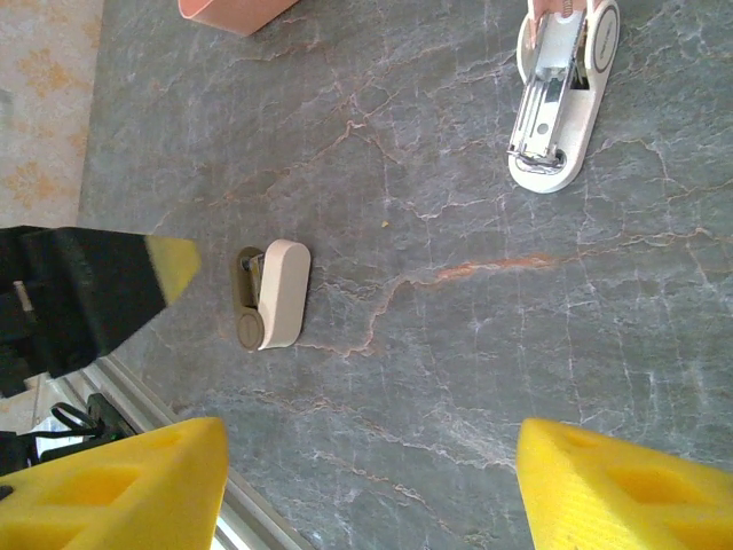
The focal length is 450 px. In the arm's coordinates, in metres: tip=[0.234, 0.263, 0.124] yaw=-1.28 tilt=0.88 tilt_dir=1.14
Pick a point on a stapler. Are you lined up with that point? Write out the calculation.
Stapler: at (564, 65)
Where the gripper would land, going straight down: (558, 377)
Error right in the picture ≈ 0.013 m
Error up in the picture ≈ 0.113 m
Picture right, in the arm's axes = (cos(yaw), sin(yaw)) = (cos(-1.28), sin(-1.28)) = (0.287, -0.958)
Picture up, in the arm's axes = (-sin(yaw), cos(yaw)) = (0.958, 0.287)
Move = error right × picture right + error up × picture up = 0.013 × (0.287, -0.958) + 0.113 × (0.958, 0.287) = (0.112, 0.020) m
New position = tip + move = (0.234, 0.263) + (0.112, 0.020) = (0.346, 0.283) m
Distance to move = √(0.112² + 0.020²) = 0.114 m
Lined up (within 0.02 m)? 0.114 ≥ 0.02, so no
